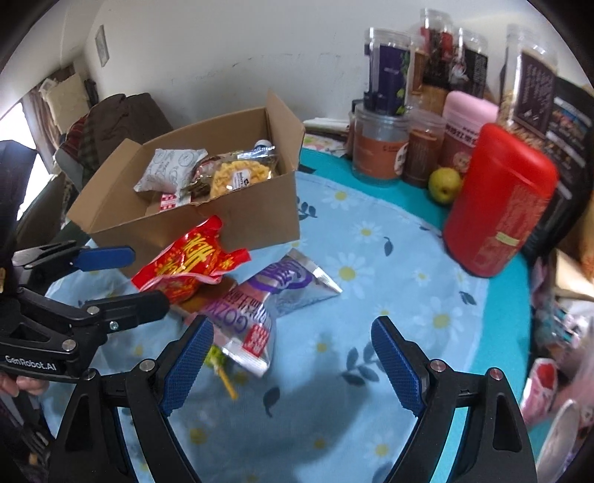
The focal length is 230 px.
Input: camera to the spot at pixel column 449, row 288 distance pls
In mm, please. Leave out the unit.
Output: 192
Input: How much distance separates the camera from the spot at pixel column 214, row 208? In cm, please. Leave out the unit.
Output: 18.5
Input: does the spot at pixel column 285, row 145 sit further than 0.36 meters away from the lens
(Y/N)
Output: N
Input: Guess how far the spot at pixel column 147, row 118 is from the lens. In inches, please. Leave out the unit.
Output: 24.8
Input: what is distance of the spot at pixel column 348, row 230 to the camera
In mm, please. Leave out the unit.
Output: 255
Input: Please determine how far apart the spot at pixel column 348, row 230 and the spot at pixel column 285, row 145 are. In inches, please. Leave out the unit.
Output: 4.6
